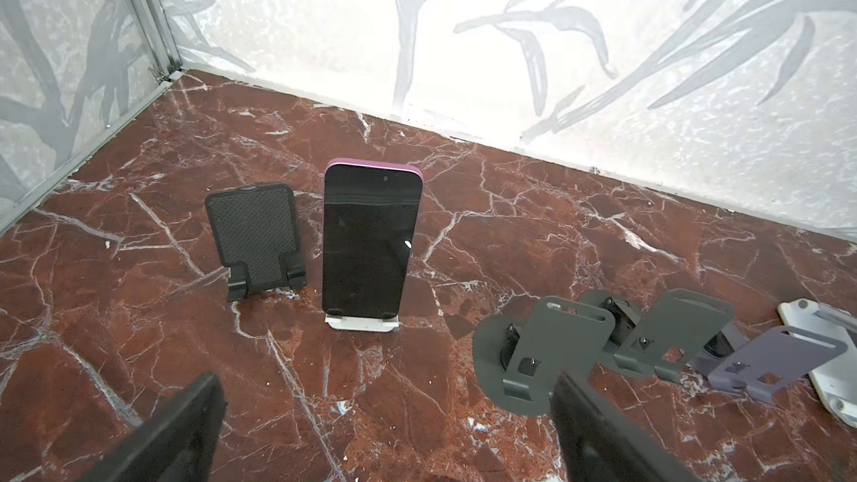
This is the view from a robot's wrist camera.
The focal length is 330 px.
If the gripper moves 10 cm in the direction it points, is it still short of the phone located at 370,242, or not? (yes/no)
yes
what sideways move puts the gripper in line with the phone located at 370,242? Answer in cm. Round it.
1 cm to the left
With respect to the gripper, is the black stand located at 251,237 located on the left or on the right?
left
In gripper-forward terms, how far away is the black stand located at 251,237 from the tips? Answer in cm. Round it.
roughly 19 cm
